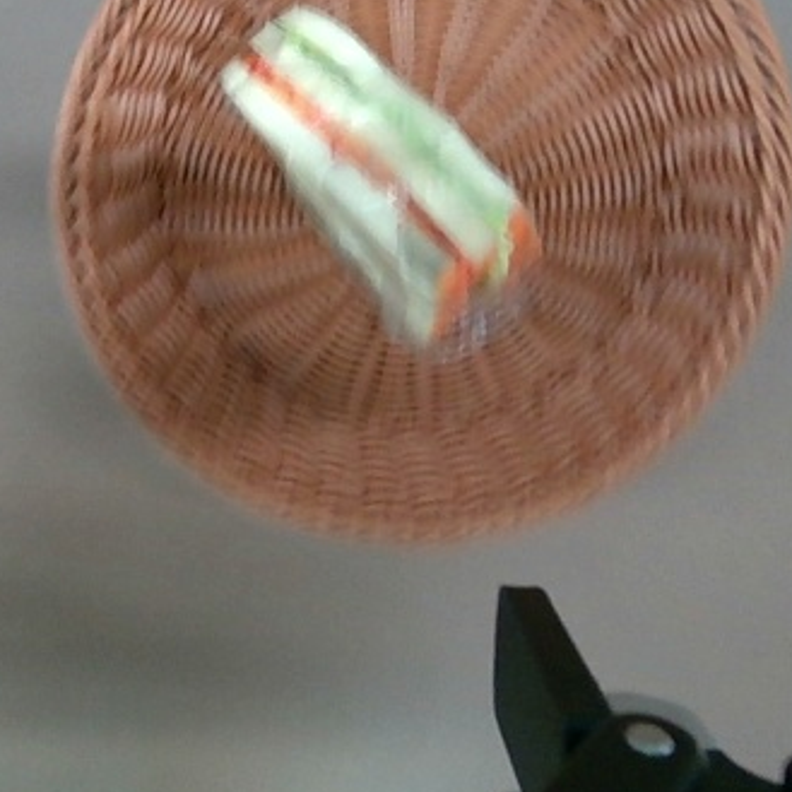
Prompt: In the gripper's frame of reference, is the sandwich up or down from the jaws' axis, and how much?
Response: 0.068 metres up

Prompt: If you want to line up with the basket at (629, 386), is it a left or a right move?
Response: right

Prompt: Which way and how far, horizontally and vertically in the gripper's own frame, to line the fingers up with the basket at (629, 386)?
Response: 0.159 metres right; 0.027 metres down

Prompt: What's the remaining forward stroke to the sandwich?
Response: roughly 0.173 metres

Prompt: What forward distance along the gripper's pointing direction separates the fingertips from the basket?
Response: roughly 0.245 metres

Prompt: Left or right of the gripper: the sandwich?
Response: right

